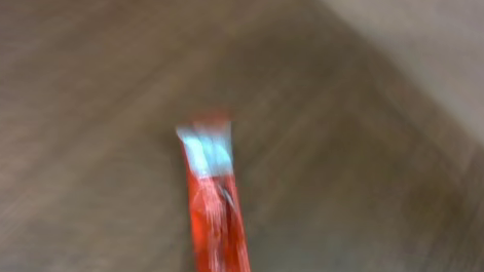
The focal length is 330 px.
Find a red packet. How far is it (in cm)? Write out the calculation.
Pixel: (218, 227)
Edges: (193, 244), (245, 237)
Apparent span = √((245 − 193)² + (244 − 237)²) = 52 px
Actual span ≈ 2.8 cm
Distance from the camera = focal length × actual span / apparent span = 330 × 2.8 / 52 = 17.8 cm
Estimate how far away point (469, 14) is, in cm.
19.9
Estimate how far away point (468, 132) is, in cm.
25.5
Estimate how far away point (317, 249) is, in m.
0.199
